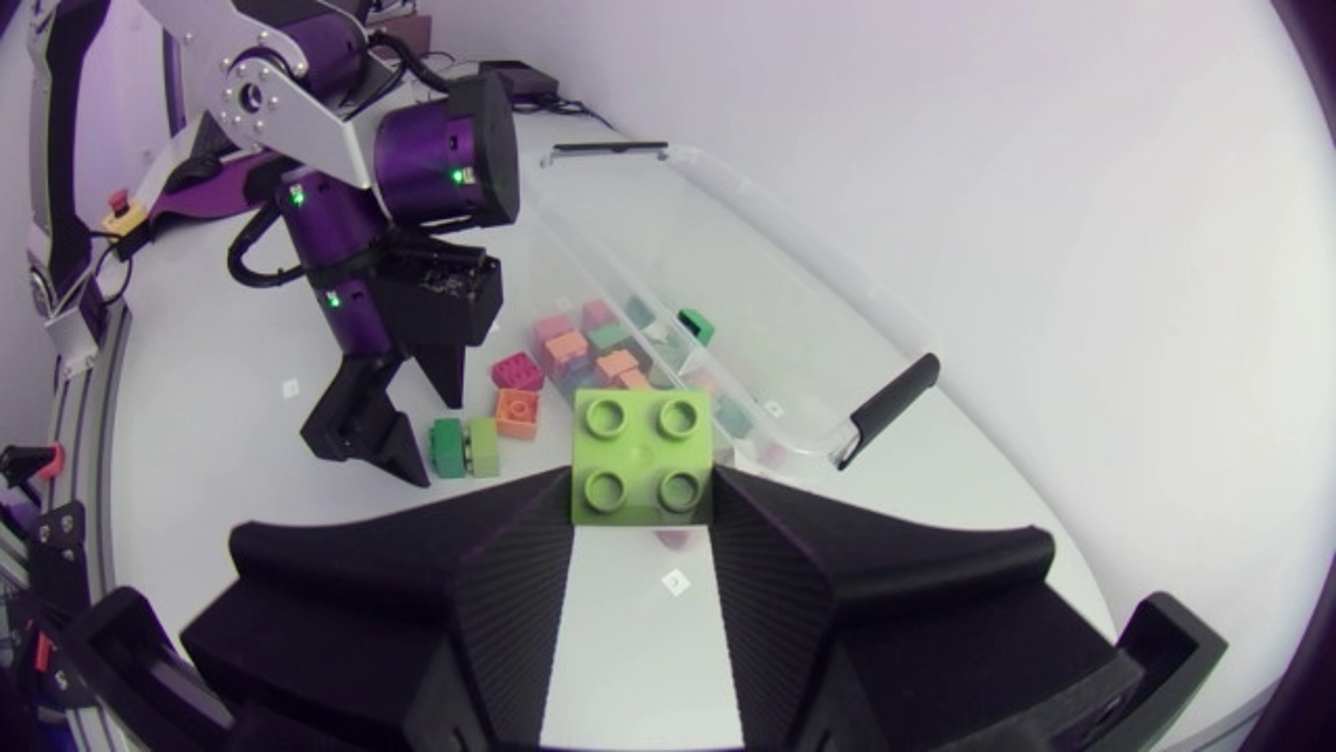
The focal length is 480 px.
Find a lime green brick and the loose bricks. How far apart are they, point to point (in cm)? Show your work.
Lime green brick: pixel (641, 460), depth ≈ 10.3 cm
Loose bricks: pixel (464, 443), depth ≈ 32.4 cm
Offset in the image plane ≈ 14.0 cm
Depth offset = 32.4 - 10.3 = 22.1 cm
Distance = √(offset in the image plane² + depth offset²) = √(14.0² + 22.1²) = 26.2 cm
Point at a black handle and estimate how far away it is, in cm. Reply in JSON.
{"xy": [894, 397], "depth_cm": 21.2}
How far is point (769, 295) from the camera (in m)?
0.374
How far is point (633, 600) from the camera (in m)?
0.285
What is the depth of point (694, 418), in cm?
10.6
